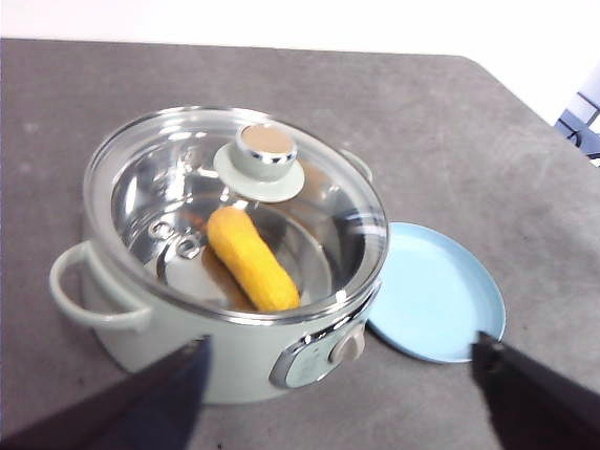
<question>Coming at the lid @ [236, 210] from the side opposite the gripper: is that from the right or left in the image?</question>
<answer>left</answer>
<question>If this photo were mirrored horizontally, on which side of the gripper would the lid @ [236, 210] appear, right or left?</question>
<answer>right</answer>
